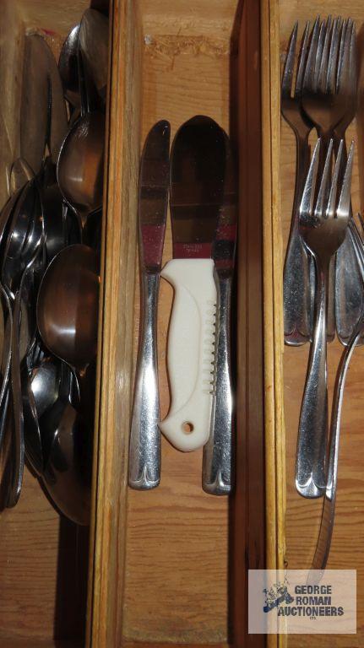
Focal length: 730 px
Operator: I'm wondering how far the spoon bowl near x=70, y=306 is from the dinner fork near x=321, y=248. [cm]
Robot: approx 14.4 cm
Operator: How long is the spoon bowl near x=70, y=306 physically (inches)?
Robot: 2.6 in or so.
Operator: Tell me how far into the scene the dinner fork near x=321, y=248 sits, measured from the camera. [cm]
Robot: 41.2 cm.
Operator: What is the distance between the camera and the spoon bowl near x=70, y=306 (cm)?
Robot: It's roughly 39.9 cm from the lens.
